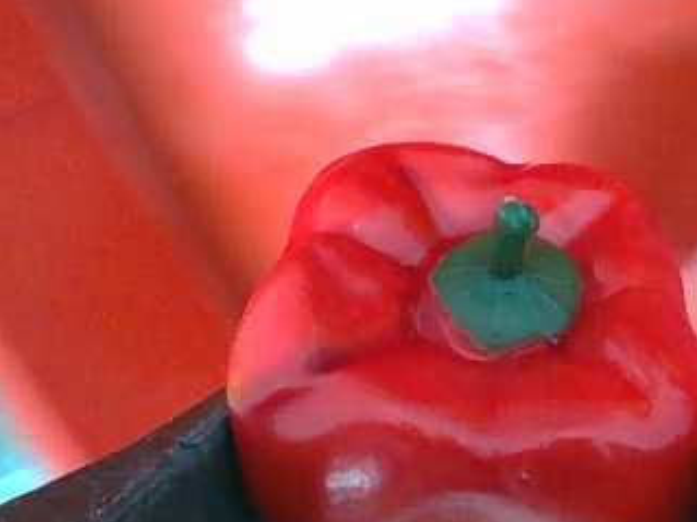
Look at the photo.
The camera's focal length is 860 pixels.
Would you say the surface at (394, 36) sits under 500 mm away from the camera? True or false?
true
Give the depth of the surface at (606, 464) relative to the camera.
102 mm
Which object has the greater depth, the surface at (569, 40) or the surface at (678, 485)?
the surface at (569, 40)
Could you work out the distance between the surface at (394, 36) and the surface at (569, 40)?
46 mm
What's the range from the camera to the surface at (468, 265)?
115 mm
Guess how far the surface at (505, 328) is from the lens.
109 mm
